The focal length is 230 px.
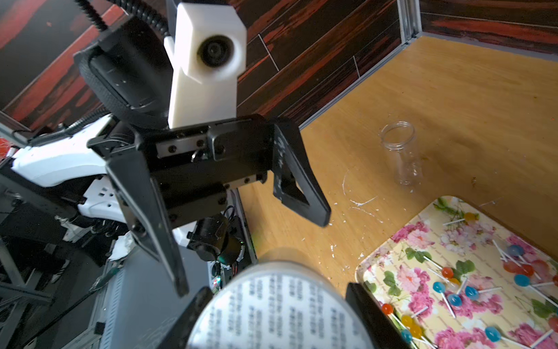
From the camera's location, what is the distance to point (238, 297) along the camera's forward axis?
0.063 meters

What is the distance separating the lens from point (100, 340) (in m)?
0.651

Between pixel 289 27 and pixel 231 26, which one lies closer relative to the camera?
pixel 231 26

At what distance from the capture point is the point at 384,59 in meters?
0.742

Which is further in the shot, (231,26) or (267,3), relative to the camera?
(267,3)

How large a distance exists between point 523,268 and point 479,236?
0.055 metres

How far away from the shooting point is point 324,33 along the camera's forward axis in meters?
0.653

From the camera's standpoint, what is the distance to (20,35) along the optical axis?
0.449 metres

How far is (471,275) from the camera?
33.2 cm

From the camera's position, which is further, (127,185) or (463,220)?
(463,220)

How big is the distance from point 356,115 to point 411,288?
416mm

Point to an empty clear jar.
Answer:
[401, 153]

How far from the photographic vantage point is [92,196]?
37.2cm

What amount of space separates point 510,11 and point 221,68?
67.5cm

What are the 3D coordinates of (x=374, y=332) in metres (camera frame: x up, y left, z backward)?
(-0.039, -0.025, -0.062)

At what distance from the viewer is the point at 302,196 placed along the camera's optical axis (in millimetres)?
174

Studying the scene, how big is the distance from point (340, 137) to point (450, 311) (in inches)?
15.89

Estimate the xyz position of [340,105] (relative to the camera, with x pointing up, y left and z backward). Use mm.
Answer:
(193, -184, -685)
